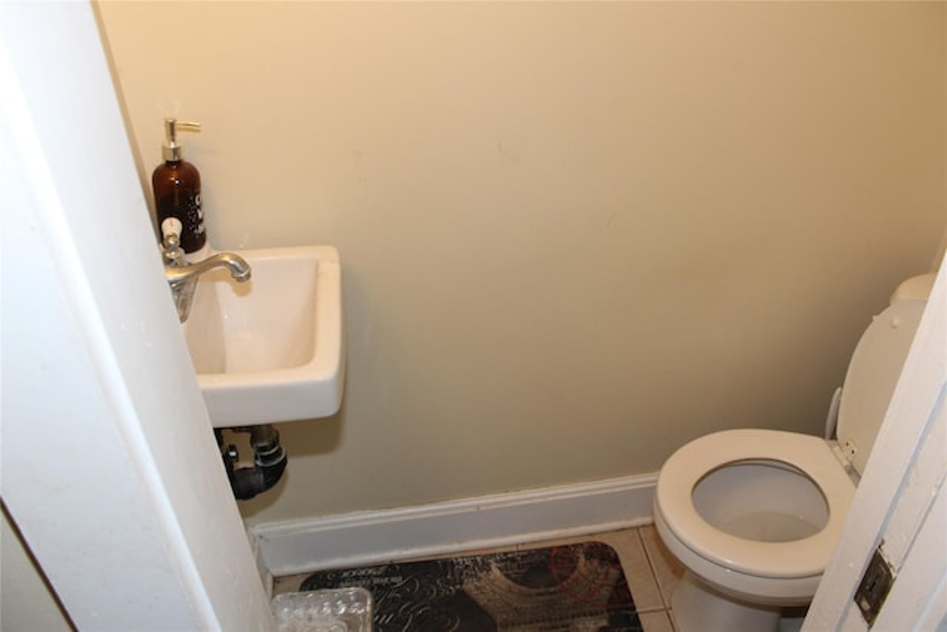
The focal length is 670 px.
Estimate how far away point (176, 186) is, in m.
1.120
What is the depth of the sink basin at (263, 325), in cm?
120.7
